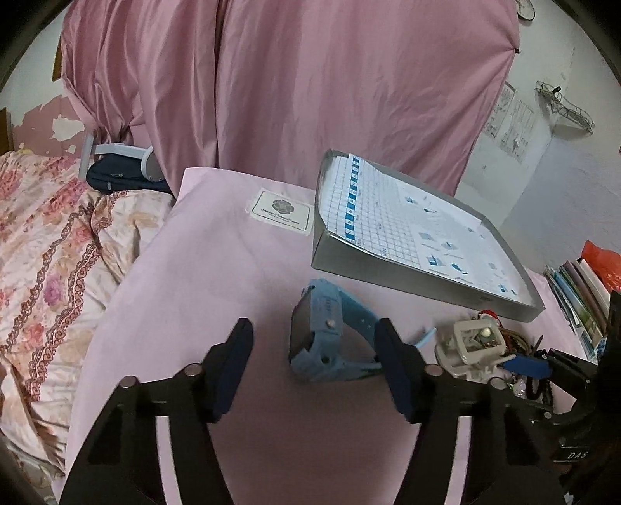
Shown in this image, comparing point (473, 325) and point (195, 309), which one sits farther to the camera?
point (473, 325)

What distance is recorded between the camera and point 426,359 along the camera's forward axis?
0.516ft

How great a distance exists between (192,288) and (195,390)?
3.64 inches

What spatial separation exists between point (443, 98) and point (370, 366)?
0.824 metres

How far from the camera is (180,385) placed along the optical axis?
0.064m

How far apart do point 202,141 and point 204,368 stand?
0.683 m

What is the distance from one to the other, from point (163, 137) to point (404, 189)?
57.3 centimetres

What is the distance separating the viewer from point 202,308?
0.449 feet

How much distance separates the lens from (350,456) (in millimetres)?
97

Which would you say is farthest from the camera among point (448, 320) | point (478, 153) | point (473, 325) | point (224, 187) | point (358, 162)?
point (478, 153)

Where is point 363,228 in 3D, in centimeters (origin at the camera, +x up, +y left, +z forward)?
(3.7, -5.7, 25.9)

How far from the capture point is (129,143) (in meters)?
0.623

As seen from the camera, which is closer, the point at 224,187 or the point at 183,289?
the point at 183,289

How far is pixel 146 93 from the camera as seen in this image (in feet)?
1.234

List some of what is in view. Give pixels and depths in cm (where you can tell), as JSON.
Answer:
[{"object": "white label", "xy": [281, 210], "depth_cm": 23.7}, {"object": "blue watch", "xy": [322, 338], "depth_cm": 10.5}, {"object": "table", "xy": [202, 272], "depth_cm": 15.4}, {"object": "floral bedspread", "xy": [43, 249]}, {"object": "pink curtain", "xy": [311, 86], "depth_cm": 59.4}, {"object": "dark bag", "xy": [117, 179], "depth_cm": 49.7}]

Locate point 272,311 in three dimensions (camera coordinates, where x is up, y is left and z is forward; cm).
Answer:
(-3.2, 2.6, 15.2)

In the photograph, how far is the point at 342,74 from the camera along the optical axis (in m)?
0.557

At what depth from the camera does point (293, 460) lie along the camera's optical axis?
0.089 metres
